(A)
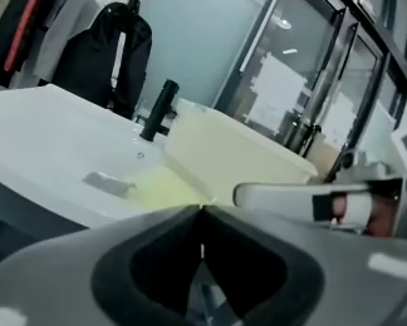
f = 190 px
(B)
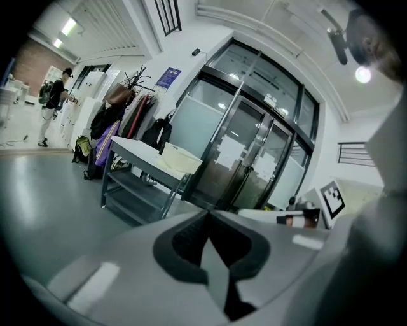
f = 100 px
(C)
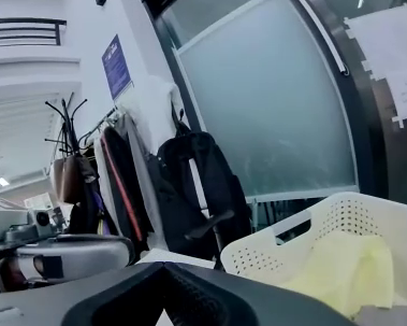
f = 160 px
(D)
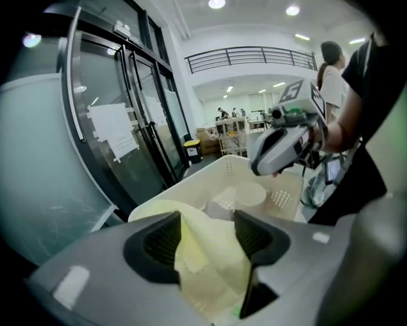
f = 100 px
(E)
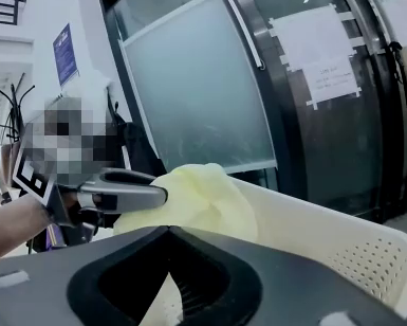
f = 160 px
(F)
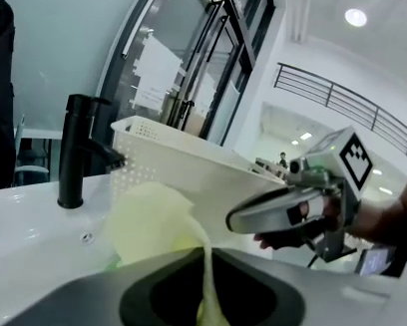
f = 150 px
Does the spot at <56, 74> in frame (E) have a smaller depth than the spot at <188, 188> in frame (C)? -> No.
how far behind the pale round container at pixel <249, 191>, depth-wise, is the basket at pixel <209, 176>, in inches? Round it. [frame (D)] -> 4 inches.
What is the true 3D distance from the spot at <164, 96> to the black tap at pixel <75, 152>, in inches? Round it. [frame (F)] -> 53 inches.
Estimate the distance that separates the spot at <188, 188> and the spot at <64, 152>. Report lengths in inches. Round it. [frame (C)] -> 34 inches.
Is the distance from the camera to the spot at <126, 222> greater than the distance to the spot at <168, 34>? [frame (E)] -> No.
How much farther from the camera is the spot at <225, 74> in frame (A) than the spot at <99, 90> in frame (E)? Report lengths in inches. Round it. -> 26 inches.
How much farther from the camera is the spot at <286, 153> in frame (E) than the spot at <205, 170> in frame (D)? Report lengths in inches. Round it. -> 25 inches.
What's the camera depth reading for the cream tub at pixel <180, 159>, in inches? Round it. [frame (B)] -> 28 inches.
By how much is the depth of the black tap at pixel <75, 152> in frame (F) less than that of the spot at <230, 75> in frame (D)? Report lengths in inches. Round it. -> 101 inches.
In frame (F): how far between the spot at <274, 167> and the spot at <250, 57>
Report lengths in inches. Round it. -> 83 inches.
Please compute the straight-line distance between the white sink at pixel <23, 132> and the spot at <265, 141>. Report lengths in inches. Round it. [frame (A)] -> 25 inches.
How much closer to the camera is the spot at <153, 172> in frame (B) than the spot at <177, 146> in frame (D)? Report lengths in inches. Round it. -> 58 inches.
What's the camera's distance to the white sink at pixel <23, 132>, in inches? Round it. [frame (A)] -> 10 inches.
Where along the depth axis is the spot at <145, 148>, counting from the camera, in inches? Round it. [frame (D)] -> 46 inches.
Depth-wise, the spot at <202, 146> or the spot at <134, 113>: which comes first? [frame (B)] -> The spot at <134, 113>.
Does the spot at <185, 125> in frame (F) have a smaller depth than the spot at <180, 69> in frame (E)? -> No.
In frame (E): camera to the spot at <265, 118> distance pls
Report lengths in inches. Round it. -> 38 inches.
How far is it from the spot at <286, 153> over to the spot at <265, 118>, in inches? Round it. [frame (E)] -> 10 inches.
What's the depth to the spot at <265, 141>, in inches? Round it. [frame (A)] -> 23 inches.
